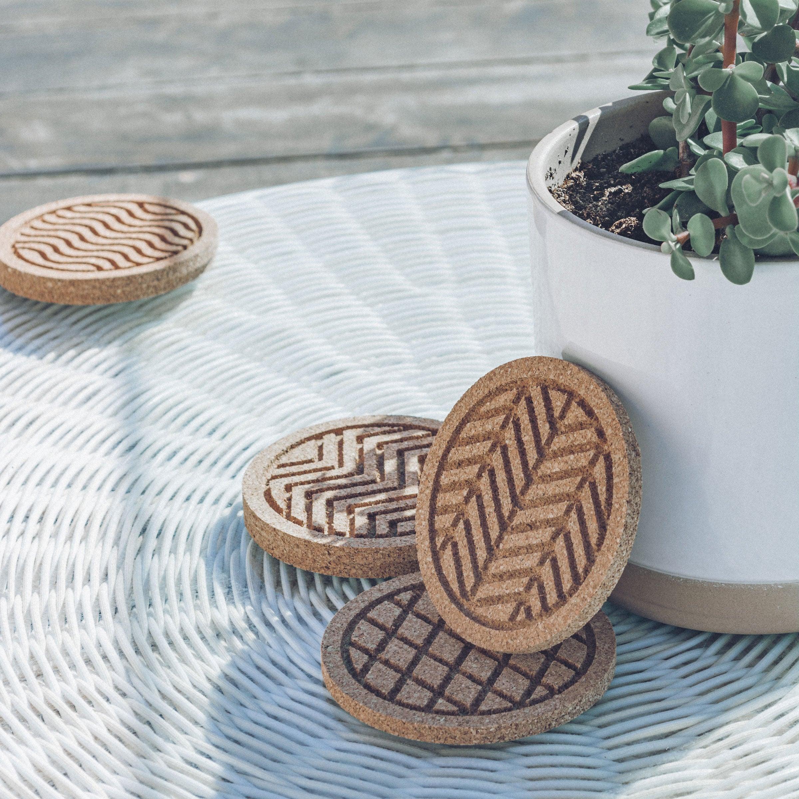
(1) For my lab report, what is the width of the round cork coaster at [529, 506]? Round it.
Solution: 0.10 m
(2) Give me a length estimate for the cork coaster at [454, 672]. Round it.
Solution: 0.09 m
